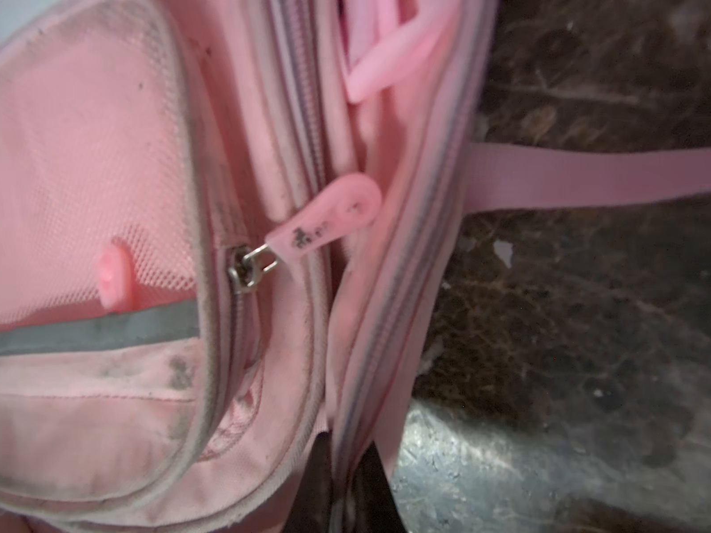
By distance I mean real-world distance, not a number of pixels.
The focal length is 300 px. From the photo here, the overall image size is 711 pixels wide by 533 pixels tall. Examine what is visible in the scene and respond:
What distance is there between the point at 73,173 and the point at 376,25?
109mm

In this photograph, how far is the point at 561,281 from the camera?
0.307 feet

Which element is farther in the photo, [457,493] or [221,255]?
[457,493]

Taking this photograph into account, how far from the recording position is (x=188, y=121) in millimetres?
78

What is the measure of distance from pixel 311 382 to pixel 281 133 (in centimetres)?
7.4

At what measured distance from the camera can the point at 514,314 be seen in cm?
9.8

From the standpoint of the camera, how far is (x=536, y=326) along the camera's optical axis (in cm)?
9.7

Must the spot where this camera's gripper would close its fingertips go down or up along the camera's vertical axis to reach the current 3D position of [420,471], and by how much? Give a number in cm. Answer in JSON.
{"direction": "down", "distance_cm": 2.0}

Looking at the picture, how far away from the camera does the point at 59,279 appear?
0.11 metres

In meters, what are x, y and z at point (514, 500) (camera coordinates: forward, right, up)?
(0.103, 0.054, -0.075)

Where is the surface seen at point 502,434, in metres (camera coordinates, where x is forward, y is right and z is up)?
(0.102, 0.050, -0.053)

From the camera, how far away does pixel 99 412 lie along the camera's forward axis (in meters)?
0.10

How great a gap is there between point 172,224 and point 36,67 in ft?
0.23

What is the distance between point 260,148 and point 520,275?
0.09 metres

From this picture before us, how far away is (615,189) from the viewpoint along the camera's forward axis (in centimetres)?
8.8

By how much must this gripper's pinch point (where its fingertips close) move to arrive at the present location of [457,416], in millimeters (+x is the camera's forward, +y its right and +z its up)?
(15, 42, 3)

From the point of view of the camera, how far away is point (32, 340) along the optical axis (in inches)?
4.10

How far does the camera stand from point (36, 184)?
10.5 cm

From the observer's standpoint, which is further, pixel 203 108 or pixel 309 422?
pixel 309 422

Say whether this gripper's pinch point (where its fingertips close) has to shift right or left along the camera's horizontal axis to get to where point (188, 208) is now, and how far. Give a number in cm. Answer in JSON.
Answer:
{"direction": "left", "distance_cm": 3.9}

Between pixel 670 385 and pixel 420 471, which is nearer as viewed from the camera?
pixel 670 385

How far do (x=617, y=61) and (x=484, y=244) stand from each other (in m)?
0.06

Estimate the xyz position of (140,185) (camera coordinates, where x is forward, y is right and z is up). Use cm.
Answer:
(9.1, -6.8, 2.4)

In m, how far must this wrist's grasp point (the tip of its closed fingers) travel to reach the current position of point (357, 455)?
0.02

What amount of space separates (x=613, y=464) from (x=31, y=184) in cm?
21.7
